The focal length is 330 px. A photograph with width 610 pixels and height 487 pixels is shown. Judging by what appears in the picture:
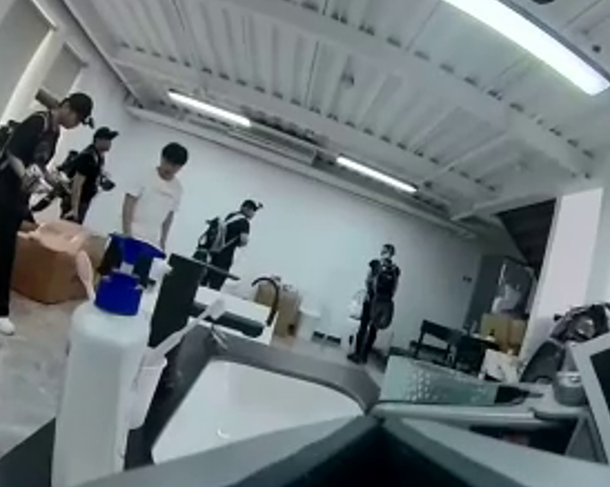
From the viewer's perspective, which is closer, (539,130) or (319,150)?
(539,130)

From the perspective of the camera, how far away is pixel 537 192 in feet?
10.296

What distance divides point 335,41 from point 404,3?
2.019 feet

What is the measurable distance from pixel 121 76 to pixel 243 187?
230.6 cm

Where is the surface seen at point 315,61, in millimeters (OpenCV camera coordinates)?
(49, -1776, 3080)

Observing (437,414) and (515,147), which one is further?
(515,147)

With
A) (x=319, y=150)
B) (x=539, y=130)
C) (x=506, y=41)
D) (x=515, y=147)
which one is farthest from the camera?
(x=319, y=150)

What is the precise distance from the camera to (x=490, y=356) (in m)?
2.641

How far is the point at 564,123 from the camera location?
233.6 centimetres

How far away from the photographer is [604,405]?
104mm

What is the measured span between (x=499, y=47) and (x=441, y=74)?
557mm

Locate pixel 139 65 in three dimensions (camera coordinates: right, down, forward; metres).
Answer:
(-2.148, -2.223, 3.925)

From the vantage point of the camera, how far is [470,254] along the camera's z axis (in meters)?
4.567

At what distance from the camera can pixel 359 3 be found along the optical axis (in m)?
2.162

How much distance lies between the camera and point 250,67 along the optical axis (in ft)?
11.844

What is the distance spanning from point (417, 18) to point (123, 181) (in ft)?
14.436

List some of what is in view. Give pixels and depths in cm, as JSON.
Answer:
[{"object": "blue cap", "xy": [119, 294], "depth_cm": 22.0}]

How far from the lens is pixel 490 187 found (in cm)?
403.0
